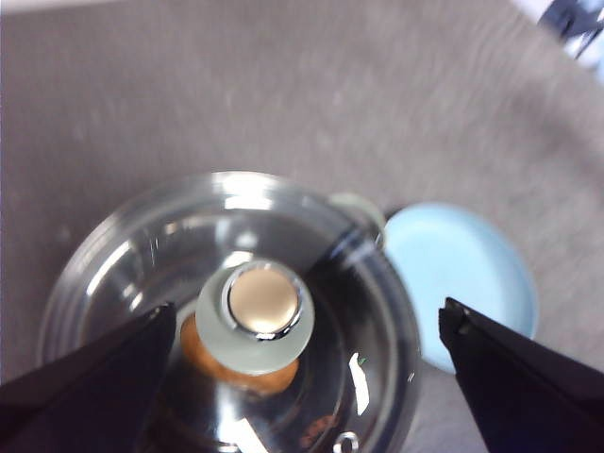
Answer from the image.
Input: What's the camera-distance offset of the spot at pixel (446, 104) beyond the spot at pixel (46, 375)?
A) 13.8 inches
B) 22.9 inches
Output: B)
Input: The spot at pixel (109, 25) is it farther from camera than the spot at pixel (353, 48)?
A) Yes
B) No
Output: B)
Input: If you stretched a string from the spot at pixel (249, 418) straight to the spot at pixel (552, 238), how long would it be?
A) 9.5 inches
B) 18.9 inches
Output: B)
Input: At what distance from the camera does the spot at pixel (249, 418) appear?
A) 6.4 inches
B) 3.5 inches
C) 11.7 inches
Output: C)
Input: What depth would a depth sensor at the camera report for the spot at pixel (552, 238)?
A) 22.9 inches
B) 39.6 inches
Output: A)
